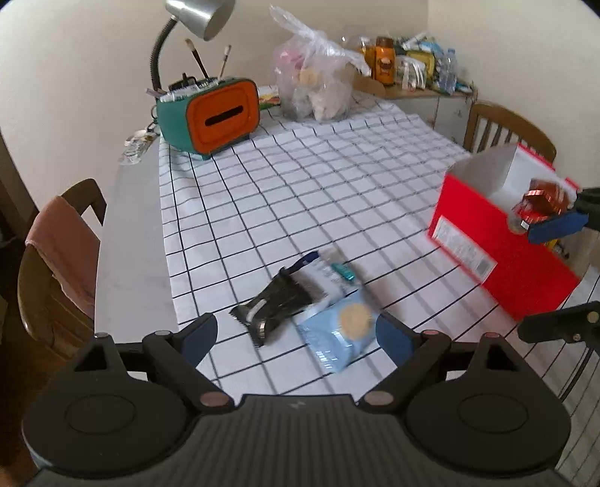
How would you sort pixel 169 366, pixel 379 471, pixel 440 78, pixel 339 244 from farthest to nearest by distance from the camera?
1. pixel 440 78
2. pixel 339 244
3. pixel 169 366
4. pixel 379 471

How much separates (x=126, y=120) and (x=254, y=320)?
2.862 ft

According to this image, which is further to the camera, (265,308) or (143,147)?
(143,147)

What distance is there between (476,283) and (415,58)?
1.038m

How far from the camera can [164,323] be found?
29.4cm

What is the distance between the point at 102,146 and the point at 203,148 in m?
0.564

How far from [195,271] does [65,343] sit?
303mm

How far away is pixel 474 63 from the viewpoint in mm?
854

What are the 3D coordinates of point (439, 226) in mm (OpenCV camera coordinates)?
(191, -32, 344)

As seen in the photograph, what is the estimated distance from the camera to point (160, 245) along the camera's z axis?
1.249ft

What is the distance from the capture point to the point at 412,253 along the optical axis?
1.157 ft

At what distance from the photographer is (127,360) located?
0.077 metres

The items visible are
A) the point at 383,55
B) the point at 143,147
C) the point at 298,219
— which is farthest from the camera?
the point at 383,55

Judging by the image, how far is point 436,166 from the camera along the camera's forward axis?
19.97 inches

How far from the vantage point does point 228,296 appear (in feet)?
1.041

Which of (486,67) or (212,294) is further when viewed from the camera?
(486,67)

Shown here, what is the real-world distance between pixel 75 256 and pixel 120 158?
0.285m

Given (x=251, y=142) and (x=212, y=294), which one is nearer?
(x=212, y=294)

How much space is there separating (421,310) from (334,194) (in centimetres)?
23.5

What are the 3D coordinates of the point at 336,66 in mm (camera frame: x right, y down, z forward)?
(86, -410, 528)

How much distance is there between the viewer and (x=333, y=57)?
502mm

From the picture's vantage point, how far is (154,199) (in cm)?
46.5

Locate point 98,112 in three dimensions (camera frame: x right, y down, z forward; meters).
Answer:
(-0.660, -0.455, 0.671)
